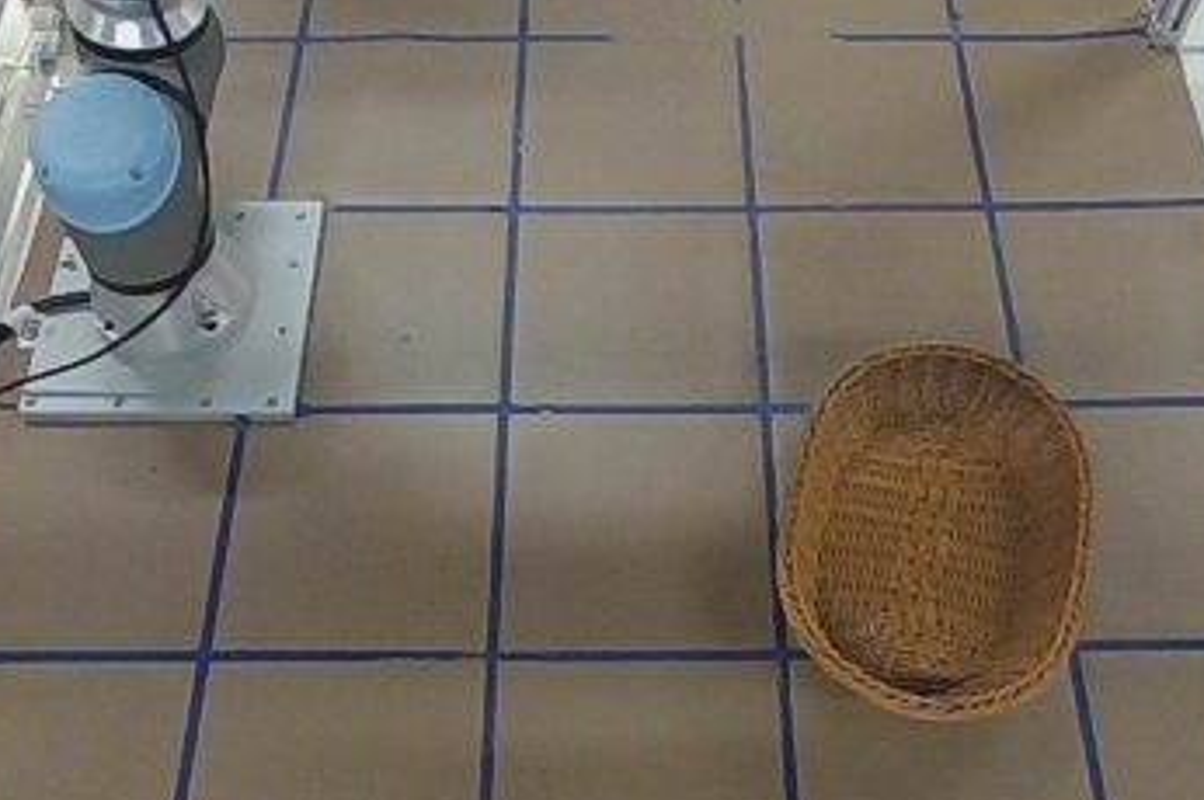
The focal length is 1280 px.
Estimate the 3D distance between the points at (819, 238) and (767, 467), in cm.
27.2
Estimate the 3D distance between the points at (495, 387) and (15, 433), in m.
0.440
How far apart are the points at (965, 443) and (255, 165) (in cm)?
77.1
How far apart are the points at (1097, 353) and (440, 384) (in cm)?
61.8
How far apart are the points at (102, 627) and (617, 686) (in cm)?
43.7
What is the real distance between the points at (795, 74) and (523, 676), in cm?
73.9
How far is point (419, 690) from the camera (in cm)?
105.1
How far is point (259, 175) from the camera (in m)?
1.324
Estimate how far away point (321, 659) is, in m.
1.066
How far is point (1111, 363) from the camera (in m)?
1.202
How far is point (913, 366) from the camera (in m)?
1.131
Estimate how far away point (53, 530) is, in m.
1.122
